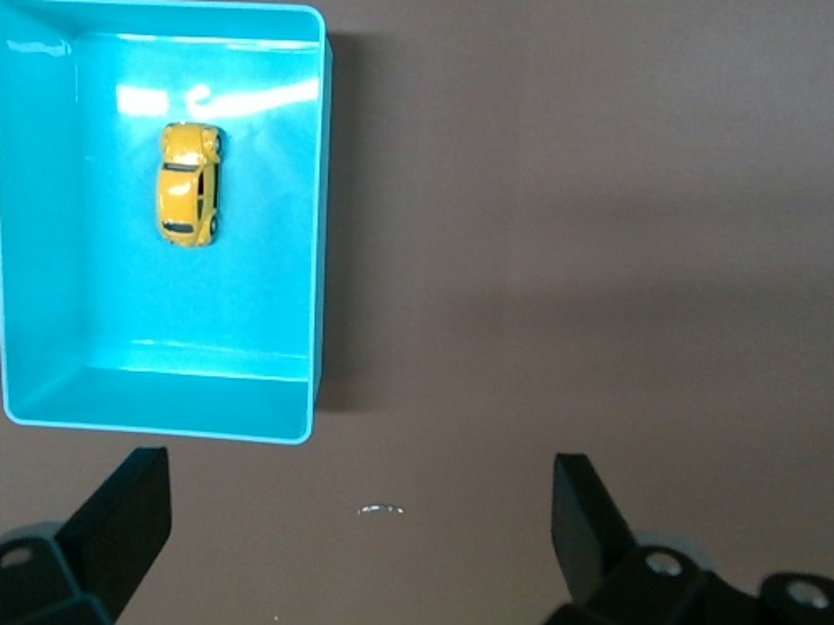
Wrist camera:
Question: Ignore everything else; how wide is the yellow beetle car at (187,185)?
a) 1.0 inches
b) 1.9 inches
Answer: b

Question: Quick one: depth of the yellow beetle car at (187,185)?
a) 13.5 inches
b) 20.8 inches
Answer: b

Question: From end to end, how long is the yellow beetle car at (187,185)?
a) 2.3 inches
b) 0.8 inches
c) 1.4 inches
d) 4.0 inches
Answer: d

Question: Calculate the distance from the small silvery curved scrap at (380,509) to the turquoise bin at (31,338).
a) 53.0 inches
b) 6.7 inches
c) 13.4 inches
d) 26.6 inches
Answer: c

Question: How far off is the turquoise bin at (31,338) from whoever took this picture?
a) 37.1 inches
b) 20.2 inches
c) 11.0 inches
d) 6.0 inches
Answer: b

